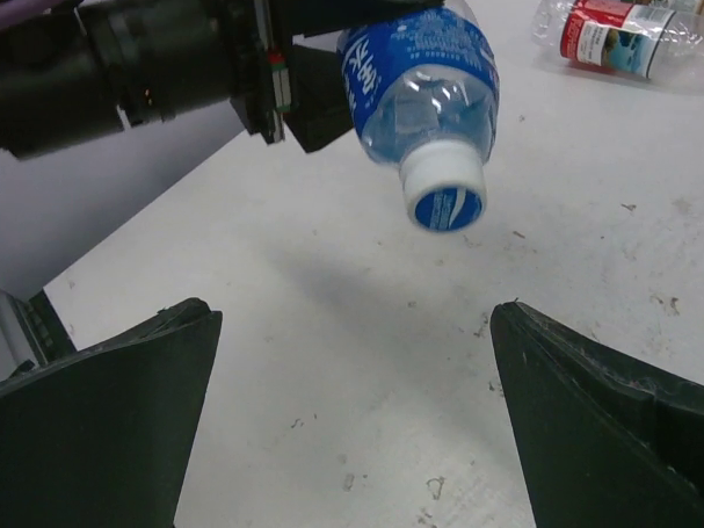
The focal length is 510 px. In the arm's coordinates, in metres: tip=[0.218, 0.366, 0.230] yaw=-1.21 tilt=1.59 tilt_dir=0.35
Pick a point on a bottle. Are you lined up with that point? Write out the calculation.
Bottle: at (416, 60)
Going straight down, the gripper lands at: (462, 507)
Offset right in the image ≈ 0.030 m, after correcting for the viewing angle (in raw pixels, the point is left of the landing spot)
Offset up in the image ≈ 0.107 m
Image right, in the arm's axes = (cos(yaw), sin(yaw)) = (cos(-1.21), sin(-1.21)) = (0.353, -0.936)
Image up, in the arm's axes = (-sin(yaw), cos(yaw)) = (0.936, 0.353)
Move = offset right × image right + offset up × image up = 0.030 × (0.353, -0.936) + 0.107 × (0.936, 0.353) = (0.111, 0.010) m
Target = tip + move = (0.218, 0.366) + (0.111, 0.010) = (0.329, 0.376) m
Length of the move = √(0.111² + 0.010²) = 0.111 m
Lined up (within 0.02 m)? 0.111 ≥ 0.02, so no
